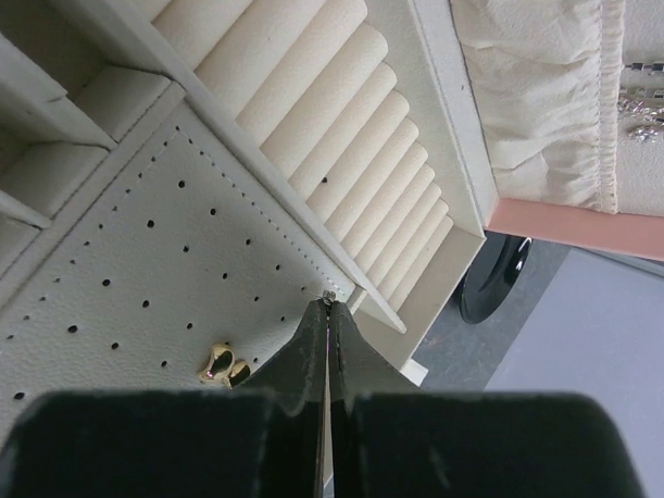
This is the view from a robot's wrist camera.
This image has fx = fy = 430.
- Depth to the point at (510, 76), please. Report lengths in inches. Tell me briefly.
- It's 5.8 inches away.
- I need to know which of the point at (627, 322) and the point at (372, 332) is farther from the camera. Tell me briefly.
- The point at (627, 322) is more distant.
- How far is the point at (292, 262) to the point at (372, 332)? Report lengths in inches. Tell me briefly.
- Around 3.5 inches, point to point.
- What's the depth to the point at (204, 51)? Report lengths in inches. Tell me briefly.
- Roughly 4.0 inches.
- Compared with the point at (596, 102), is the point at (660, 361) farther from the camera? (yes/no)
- Yes.
